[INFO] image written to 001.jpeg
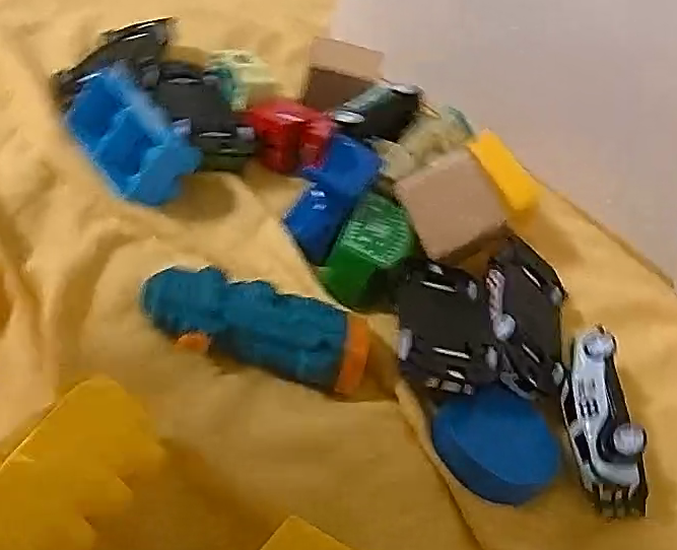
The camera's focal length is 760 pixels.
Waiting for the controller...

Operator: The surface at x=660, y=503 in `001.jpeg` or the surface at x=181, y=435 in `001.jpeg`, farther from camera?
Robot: the surface at x=660, y=503 in `001.jpeg`
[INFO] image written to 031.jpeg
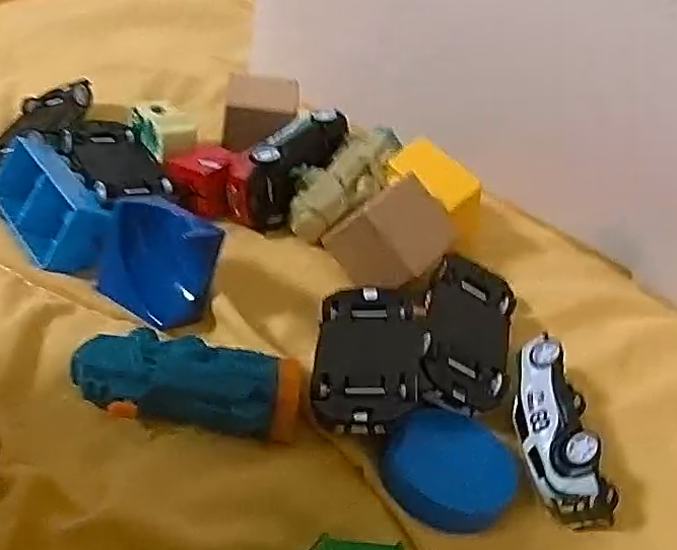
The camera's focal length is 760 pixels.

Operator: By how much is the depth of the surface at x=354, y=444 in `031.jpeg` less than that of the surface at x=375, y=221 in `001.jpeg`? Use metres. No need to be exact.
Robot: 0.04m
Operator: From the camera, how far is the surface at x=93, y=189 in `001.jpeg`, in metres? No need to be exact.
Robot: 0.24m
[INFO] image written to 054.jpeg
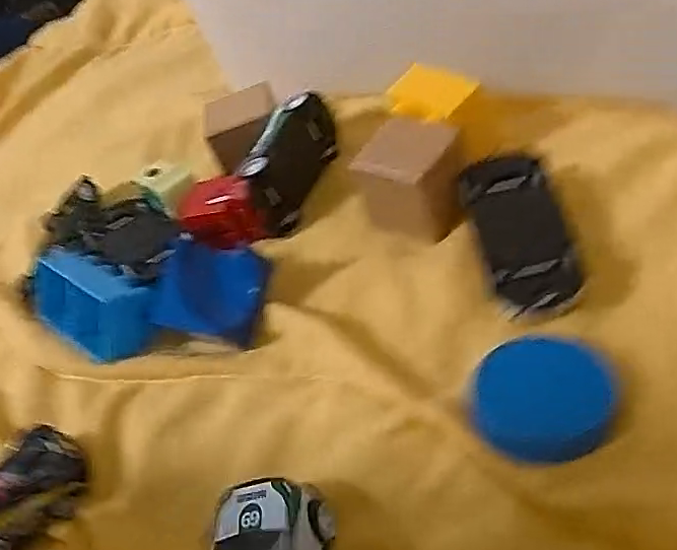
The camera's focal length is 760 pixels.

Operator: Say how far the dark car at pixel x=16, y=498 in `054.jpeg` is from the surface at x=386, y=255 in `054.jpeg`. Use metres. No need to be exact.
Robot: 0.15m
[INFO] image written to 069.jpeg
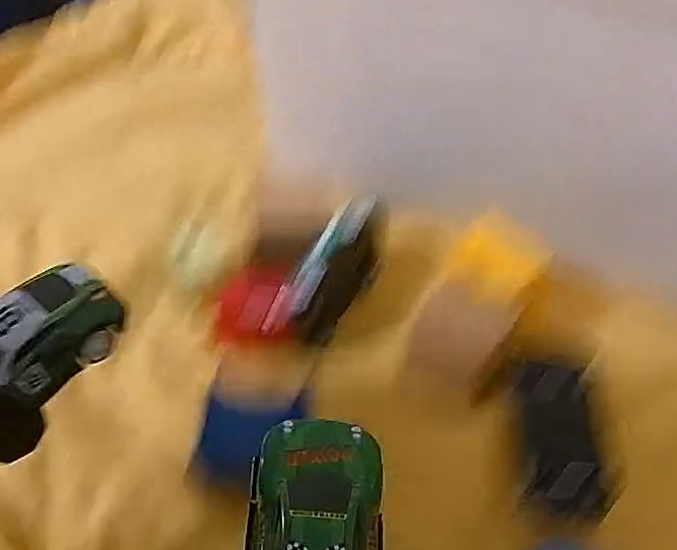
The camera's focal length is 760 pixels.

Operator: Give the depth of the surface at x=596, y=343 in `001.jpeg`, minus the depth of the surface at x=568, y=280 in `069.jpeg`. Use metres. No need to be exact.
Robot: -0.06m
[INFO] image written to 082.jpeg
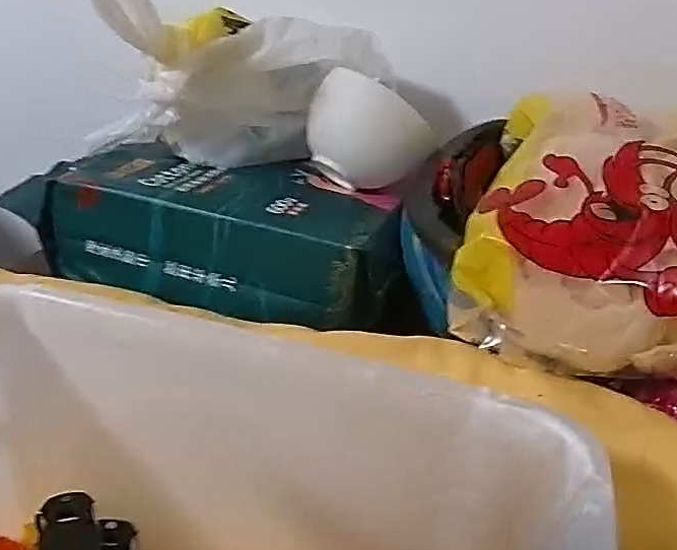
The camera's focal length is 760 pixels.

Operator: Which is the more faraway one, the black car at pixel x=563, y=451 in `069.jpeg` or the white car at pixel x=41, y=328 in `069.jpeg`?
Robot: the black car
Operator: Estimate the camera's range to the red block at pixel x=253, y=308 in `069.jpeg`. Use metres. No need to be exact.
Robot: 0.26m
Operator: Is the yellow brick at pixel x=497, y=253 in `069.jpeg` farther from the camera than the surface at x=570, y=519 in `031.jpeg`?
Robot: yes
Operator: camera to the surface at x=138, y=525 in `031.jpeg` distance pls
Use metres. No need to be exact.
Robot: 0.18m
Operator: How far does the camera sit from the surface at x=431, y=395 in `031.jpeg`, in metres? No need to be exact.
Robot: 0.21m
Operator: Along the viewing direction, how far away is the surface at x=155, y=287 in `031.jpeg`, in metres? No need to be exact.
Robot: 0.23m
